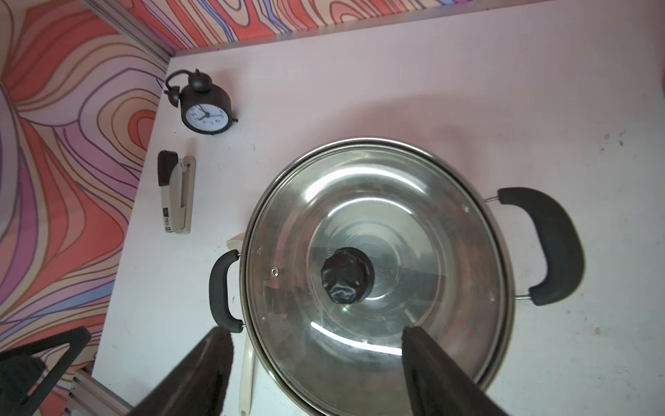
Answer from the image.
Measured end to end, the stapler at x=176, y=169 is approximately 14.6 cm.
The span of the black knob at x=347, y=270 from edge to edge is 4.4 cm.
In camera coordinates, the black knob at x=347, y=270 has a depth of 18.7 cm.
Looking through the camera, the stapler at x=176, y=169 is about 46.8 cm away.
